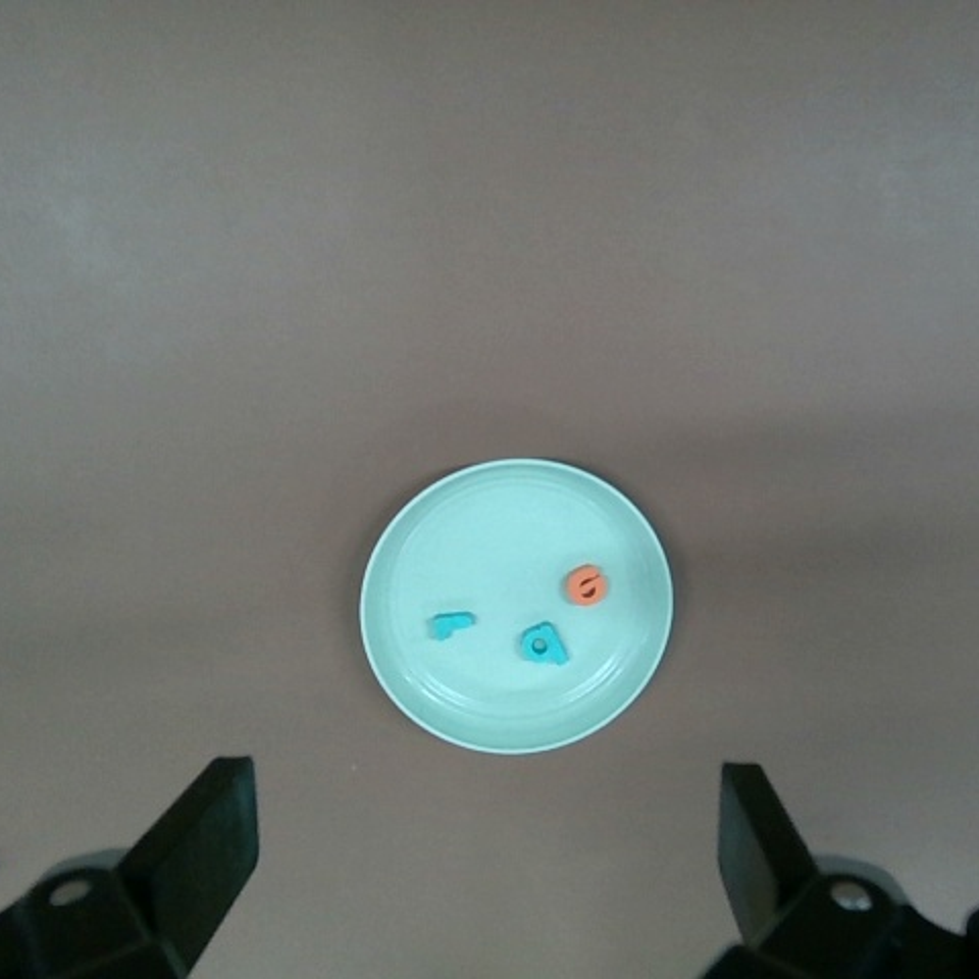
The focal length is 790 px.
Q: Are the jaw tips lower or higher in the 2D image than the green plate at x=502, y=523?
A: lower
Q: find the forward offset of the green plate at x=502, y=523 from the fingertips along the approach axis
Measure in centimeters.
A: about 34.5cm
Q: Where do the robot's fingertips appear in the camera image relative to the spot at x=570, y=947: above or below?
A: above
